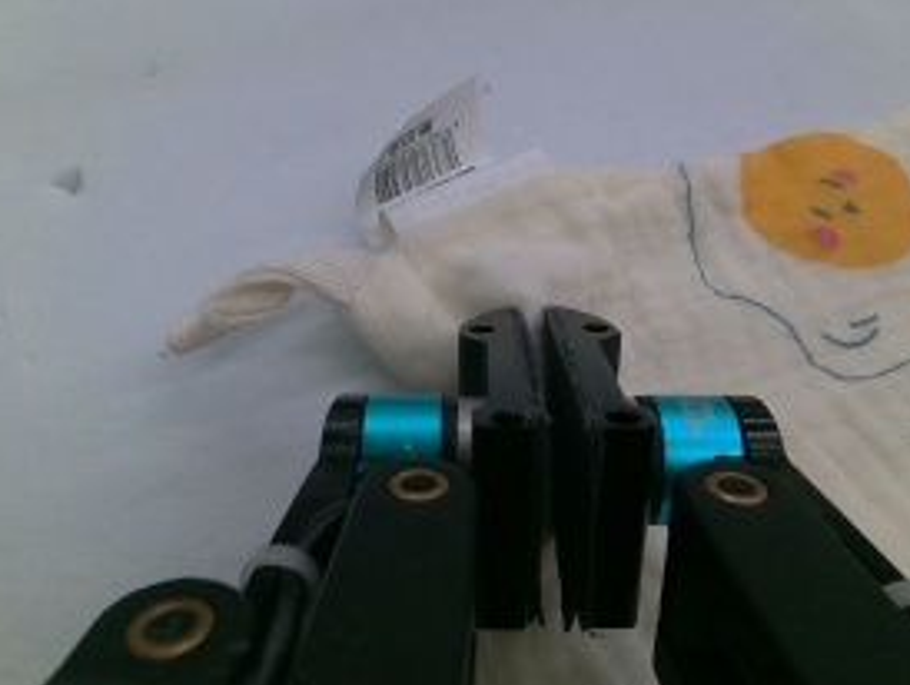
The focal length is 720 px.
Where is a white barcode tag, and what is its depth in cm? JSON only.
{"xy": [433, 151], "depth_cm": 12.2}
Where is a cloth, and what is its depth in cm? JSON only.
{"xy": [888, 274], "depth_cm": 13.5}
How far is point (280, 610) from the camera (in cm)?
6.1
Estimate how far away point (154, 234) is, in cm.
13.2
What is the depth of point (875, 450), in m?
0.116
